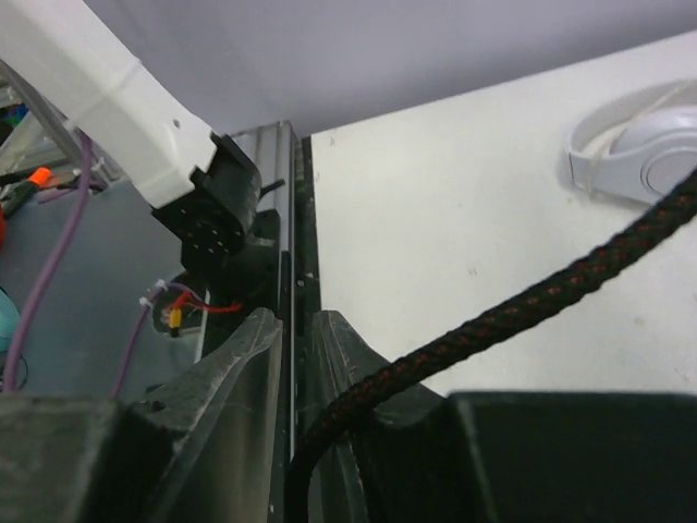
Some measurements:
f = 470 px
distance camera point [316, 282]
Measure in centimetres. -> The distance between the lens and point [316, 282] is 46.3 centimetres.
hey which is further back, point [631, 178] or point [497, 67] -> Between point [631, 178] and point [497, 67], the one lying at greater depth is point [497, 67].
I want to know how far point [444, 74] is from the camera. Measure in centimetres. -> In this image, the depth of point [444, 74] is roughly 63.6 centimetres.
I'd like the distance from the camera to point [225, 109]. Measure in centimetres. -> Seen from the camera, point [225, 109] lies at a depth of 65.2 centimetres.
